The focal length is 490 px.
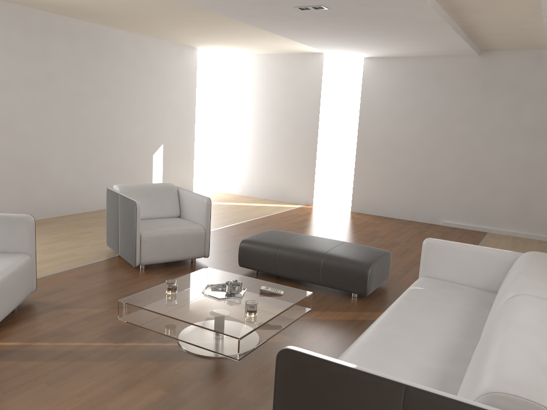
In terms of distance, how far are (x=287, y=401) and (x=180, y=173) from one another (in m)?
7.23

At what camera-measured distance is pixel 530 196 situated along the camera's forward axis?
6959 millimetres

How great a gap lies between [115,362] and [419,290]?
1962 millimetres

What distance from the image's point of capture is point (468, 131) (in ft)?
23.8

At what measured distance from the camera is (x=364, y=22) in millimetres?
5185

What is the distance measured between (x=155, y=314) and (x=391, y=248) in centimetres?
356

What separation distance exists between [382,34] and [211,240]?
3.15 meters

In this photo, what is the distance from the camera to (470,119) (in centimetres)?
723

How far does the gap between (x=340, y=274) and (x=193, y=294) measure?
1.42m

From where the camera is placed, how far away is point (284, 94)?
8.69 meters

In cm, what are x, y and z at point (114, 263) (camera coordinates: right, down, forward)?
(-152, 56, 475)

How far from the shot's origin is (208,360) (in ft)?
9.77

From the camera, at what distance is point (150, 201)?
5.10m

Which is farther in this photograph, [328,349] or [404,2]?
[404,2]

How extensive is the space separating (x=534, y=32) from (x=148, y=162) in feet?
18.5

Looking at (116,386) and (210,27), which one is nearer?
(116,386)

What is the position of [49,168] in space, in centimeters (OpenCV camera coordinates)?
(-291, -48, 642)

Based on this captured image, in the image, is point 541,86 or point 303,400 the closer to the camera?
point 303,400

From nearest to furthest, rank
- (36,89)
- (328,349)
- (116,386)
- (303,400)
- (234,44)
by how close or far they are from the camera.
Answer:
1. (303,400)
2. (116,386)
3. (328,349)
4. (36,89)
5. (234,44)

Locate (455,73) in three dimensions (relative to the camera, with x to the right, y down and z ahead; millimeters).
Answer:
(2673, -1932, 7255)

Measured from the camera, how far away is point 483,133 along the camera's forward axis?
23.5ft

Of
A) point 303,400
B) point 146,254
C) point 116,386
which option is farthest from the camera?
point 146,254

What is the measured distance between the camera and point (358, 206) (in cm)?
826
